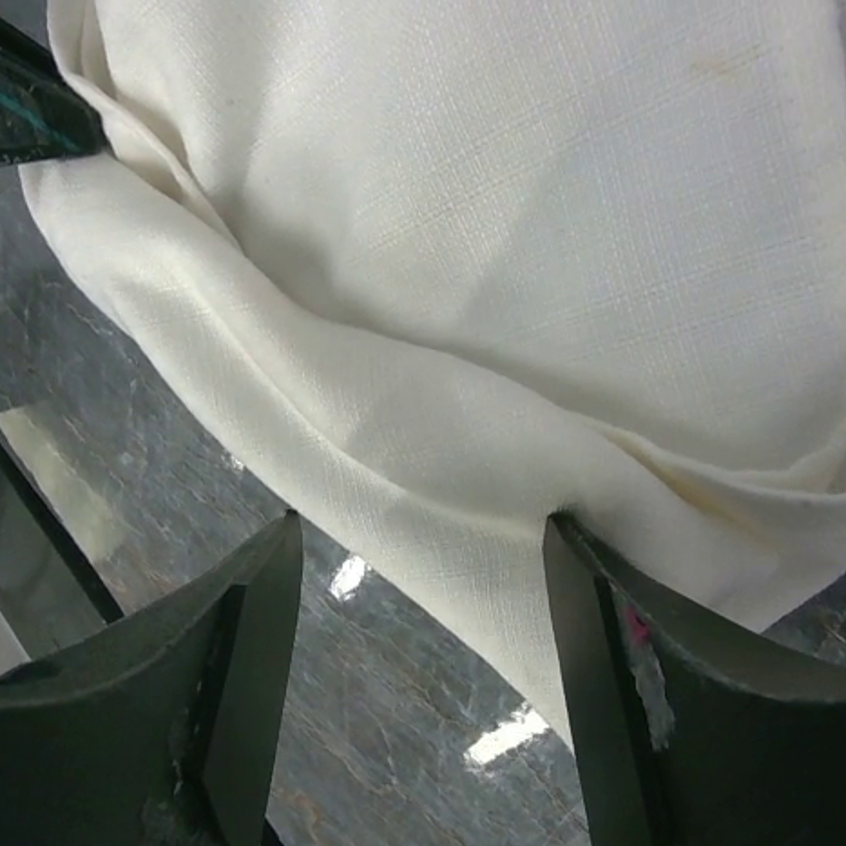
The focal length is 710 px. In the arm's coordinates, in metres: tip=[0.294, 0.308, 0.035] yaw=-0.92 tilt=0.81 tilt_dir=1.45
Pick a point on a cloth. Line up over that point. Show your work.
Cloth: at (644, 263)
Spot straight below the gripper: (458, 514)
Error right in the picture ≈ 0.035 m
Error up in the picture ≈ 0.055 m
Picture right, in the arm's axes = (cos(yaw), sin(yaw)) = (cos(-0.92), sin(-0.92)) = (0.606, -0.796)
Picture up, in the arm's axes = (-sin(yaw), cos(yaw)) = (0.796, 0.606)
Move = error right × picture right + error up × picture up = 0.035 × (0.606, -0.796) + 0.055 × (0.796, 0.606) = (0.065, 0.005) m
Goal = tip + move = (0.294, 0.308) + (0.065, 0.005) = (0.359, 0.313) m
Distance to move = √(0.065² + 0.005²) = 0.065 m
Lined up already (within 0.02 m)? 0.065 ≥ 0.02, so no
